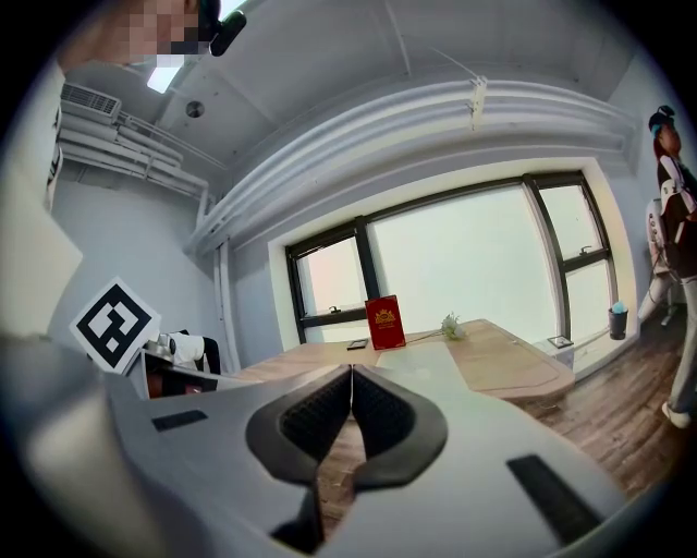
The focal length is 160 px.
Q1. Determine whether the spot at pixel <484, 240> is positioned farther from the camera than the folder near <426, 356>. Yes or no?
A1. yes

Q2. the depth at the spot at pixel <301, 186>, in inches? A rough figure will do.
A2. I'd say 47 inches.

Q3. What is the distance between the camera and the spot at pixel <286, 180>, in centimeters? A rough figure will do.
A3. Roughly 111 centimeters from the viewpoint.

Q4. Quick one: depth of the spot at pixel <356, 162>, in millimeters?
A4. Around 1120 millimeters.

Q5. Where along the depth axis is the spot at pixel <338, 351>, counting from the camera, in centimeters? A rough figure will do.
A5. About 96 centimeters from the camera.

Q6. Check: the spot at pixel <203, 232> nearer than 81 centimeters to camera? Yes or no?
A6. no

